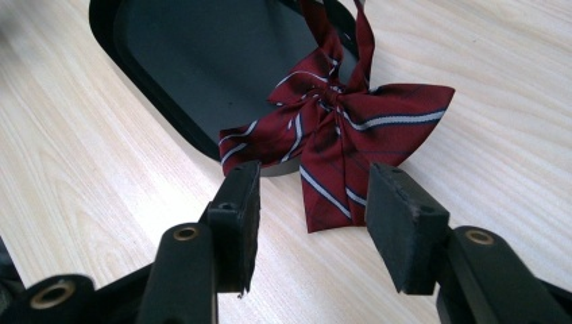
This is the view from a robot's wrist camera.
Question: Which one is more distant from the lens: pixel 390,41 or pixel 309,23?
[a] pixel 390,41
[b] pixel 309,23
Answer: [a] pixel 390,41

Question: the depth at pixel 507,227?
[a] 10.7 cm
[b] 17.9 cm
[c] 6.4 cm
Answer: [b] 17.9 cm

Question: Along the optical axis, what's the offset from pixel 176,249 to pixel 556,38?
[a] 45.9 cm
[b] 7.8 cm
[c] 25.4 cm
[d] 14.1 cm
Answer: [d] 14.1 cm

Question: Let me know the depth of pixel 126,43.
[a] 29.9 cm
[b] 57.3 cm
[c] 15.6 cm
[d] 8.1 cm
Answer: [a] 29.9 cm

